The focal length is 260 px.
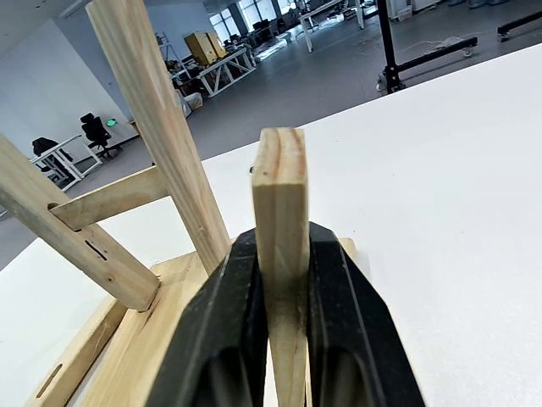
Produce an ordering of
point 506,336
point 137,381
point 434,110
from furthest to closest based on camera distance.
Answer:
point 434,110, point 137,381, point 506,336

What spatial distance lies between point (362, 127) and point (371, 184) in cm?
14.9

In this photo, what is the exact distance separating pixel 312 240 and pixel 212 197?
0.540ft

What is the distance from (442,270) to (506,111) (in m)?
0.232

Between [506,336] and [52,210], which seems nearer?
[506,336]

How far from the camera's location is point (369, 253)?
22.9 cm

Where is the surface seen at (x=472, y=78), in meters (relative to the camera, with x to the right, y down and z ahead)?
(0.278, -0.202, 0.375)

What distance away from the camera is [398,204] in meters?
0.258

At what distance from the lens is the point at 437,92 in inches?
15.14

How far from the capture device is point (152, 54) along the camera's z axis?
156 mm

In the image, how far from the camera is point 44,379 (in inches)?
9.32

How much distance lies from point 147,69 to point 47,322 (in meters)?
0.413

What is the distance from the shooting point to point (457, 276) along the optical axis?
0.608 ft

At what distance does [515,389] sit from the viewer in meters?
0.130

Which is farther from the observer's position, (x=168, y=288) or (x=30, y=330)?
(x=30, y=330)

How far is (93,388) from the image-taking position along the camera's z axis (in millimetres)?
214

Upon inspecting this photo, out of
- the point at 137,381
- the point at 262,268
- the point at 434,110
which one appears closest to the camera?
the point at 262,268

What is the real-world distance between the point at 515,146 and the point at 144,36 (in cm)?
32.6

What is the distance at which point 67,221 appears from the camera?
226 mm

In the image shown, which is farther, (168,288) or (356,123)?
(356,123)

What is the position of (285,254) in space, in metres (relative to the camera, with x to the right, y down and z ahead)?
(0.001, 0.010, 0.065)

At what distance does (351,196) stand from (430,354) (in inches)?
6.92

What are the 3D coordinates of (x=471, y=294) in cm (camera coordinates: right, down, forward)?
(12.7, 5.3, 17.3)
